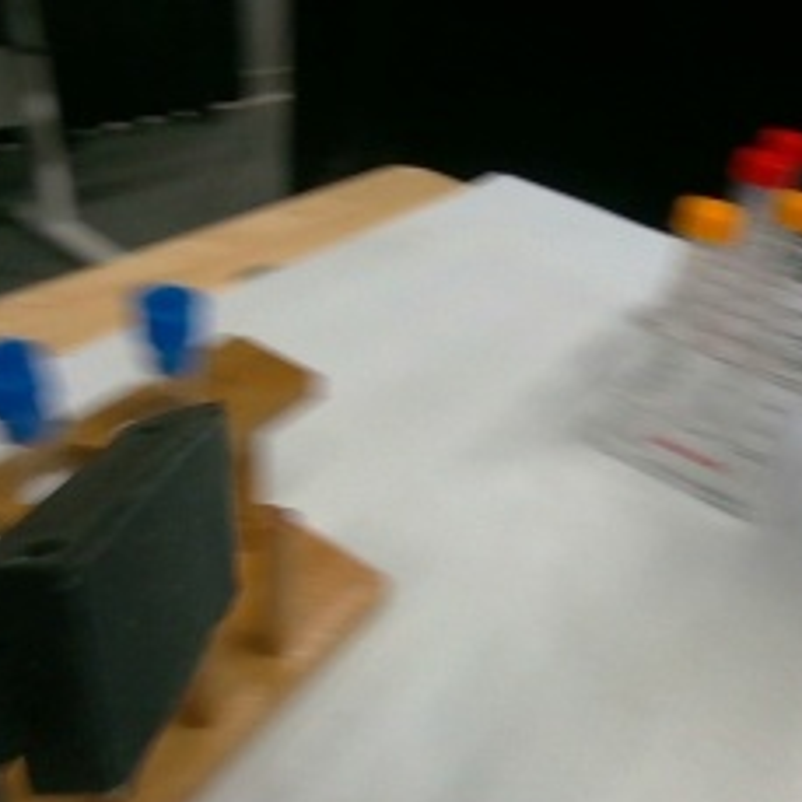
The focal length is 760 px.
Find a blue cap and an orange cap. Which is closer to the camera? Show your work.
Blue cap: at (1, 369), depth: about 15.6 cm
Orange cap: at (705, 218), depth: about 29.4 cm
Comparison: 15.6 < 29.4
Answer: blue cap
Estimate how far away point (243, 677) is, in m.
0.227
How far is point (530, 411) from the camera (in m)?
0.379
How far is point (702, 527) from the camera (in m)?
0.330
